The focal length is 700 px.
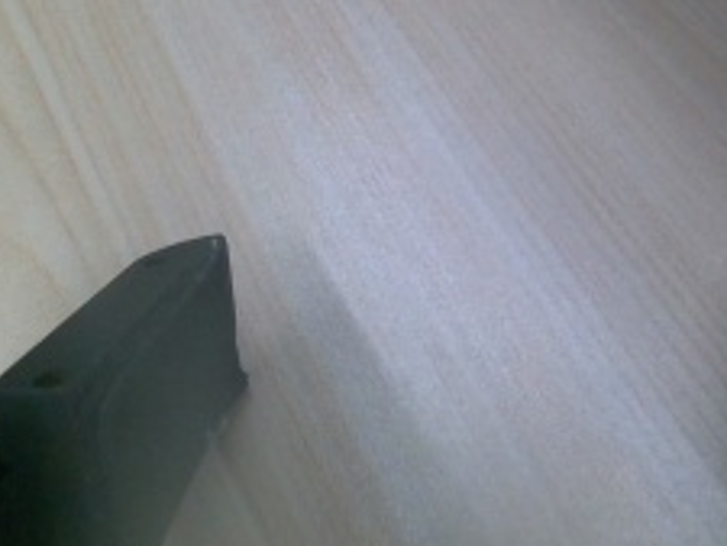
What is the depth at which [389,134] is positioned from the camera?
121 mm

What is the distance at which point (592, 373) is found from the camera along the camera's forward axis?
0.099 metres

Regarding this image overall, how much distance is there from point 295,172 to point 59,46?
57 mm

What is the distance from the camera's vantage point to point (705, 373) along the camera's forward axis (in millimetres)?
96

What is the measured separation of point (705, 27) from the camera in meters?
0.123

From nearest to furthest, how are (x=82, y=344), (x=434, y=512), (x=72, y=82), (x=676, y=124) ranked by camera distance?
(x=82, y=344) < (x=434, y=512) < (x=676, y=124) < (x=72, y=82)

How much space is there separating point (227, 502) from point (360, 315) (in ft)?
0.103

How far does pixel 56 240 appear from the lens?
0.121 metres

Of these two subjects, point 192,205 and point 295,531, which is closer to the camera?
point 295,531

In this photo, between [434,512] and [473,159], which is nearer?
[434,512]

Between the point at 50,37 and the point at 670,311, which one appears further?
the point at 50,37

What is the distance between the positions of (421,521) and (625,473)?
0.092 ft

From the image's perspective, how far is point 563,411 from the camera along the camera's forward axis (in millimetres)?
97

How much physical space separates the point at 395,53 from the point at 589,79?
0.036 m

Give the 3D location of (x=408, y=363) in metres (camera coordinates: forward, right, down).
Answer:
(0.104, 0.007, 0.013)

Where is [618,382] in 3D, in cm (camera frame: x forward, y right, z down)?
(9.8, 3.7, 1.6)

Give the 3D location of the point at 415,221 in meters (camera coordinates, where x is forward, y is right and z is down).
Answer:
(0.114, 0.009, -0.008)

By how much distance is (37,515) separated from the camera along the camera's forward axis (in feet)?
0.208

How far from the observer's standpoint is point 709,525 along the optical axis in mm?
88

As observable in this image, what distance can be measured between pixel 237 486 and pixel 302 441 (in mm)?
10

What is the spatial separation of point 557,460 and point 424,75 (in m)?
0.071

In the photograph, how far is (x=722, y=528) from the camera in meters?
0.088

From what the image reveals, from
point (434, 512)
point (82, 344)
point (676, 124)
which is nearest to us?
point (82, 344)
